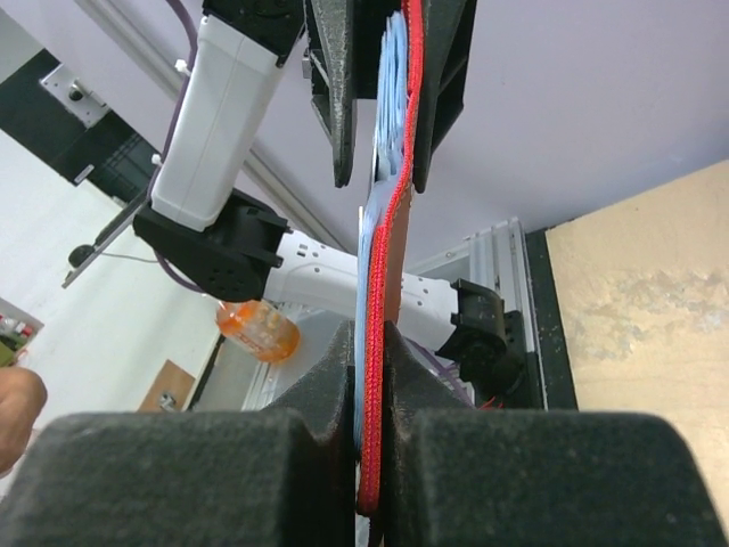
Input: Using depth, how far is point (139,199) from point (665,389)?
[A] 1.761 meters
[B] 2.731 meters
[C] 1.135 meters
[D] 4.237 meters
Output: C
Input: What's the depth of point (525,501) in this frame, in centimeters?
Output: 3.0 centimeters
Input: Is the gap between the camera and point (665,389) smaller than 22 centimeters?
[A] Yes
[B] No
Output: B
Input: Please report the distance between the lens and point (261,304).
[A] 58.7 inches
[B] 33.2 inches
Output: B
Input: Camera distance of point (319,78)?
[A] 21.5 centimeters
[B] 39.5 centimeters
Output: A
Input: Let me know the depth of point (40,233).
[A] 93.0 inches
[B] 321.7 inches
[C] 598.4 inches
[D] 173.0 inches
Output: A
